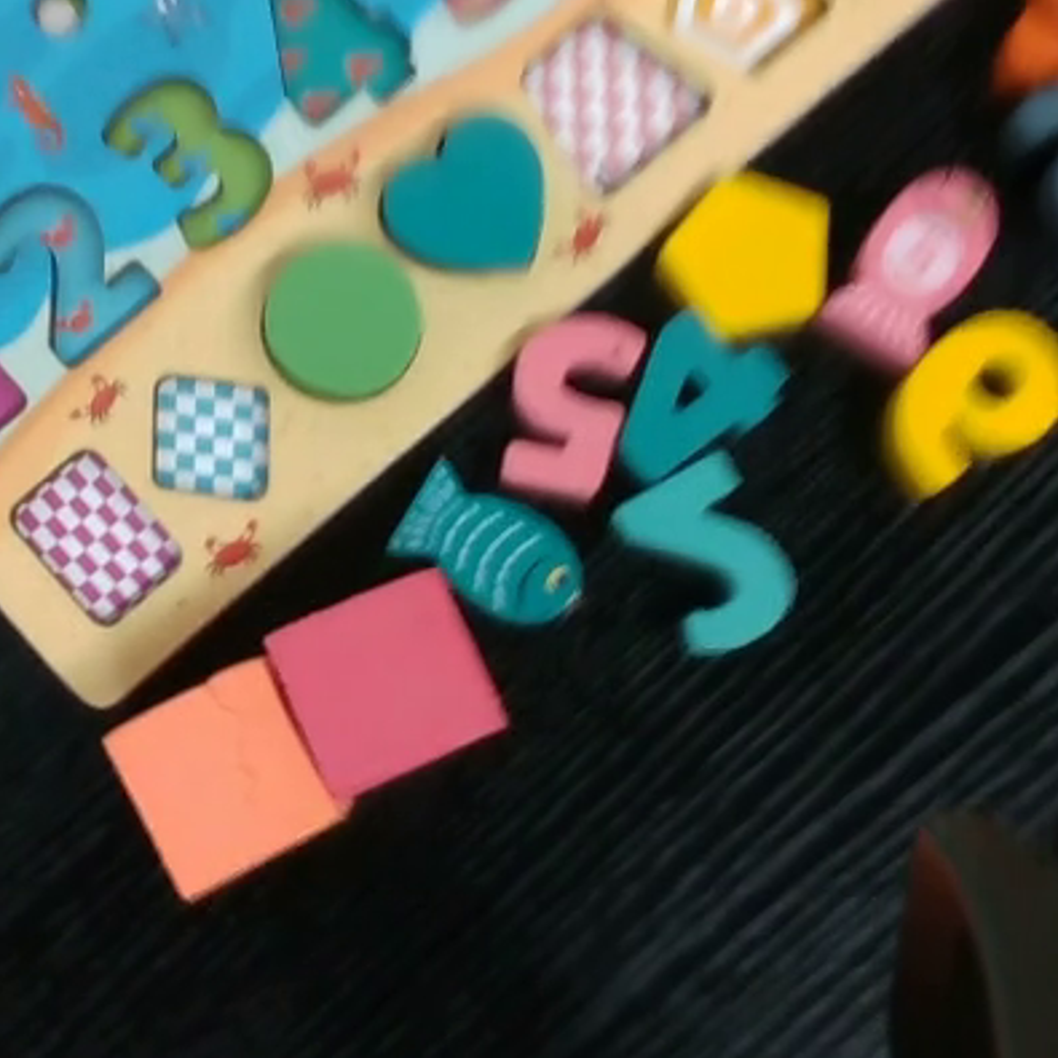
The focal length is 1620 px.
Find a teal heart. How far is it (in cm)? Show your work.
Position in the image: (462, 210)
Endpoints: (381, 194), (542, 194)
Apparent size = 542 − 381 = 161 px
True size ≈ 3.5 cm
Depth = focal length × true size ÷ apparent size = 1620 × 3.5 ÷ 161 = 35.2 cm
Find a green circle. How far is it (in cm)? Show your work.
Position in the image: (341, 314)
Endpoints: (263, 322), (421, 322)
Apparent size = 421 − 263 = 158 px
True size ≈ 3.5 cm
Depth = focal length × true size ÷ apparent size = 1620 × 3.5 ÷ 158 = 35.9 cm
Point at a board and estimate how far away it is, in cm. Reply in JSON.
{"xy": [97, 220], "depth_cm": 37.0}
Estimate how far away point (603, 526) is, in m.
0.347
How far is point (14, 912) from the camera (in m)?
0.346
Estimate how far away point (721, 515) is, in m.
0.344
